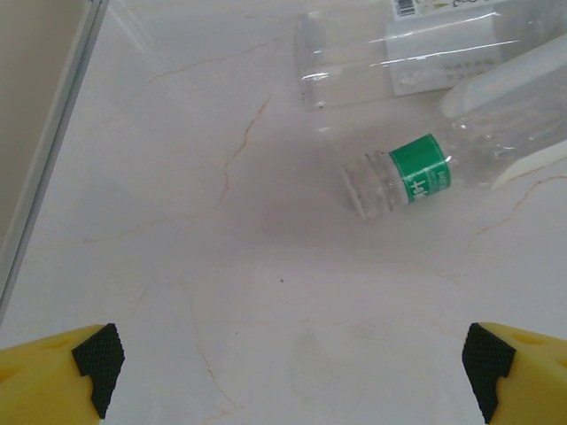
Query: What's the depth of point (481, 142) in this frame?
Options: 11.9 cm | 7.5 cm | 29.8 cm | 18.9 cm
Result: 18.9 cm
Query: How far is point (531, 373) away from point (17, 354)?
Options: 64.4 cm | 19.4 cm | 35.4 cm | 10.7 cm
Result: 10.7 cm
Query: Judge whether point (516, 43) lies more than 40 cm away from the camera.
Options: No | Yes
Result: No
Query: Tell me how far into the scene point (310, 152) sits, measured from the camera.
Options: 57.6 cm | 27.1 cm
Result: 27.1 cm
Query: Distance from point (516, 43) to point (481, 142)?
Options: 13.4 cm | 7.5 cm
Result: 13.4 cm
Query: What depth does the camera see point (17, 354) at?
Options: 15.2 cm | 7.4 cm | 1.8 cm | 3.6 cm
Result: 7.4 cm
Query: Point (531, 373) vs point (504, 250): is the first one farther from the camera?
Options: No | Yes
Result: No
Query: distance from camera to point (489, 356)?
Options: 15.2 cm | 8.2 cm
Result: 8.2 cm
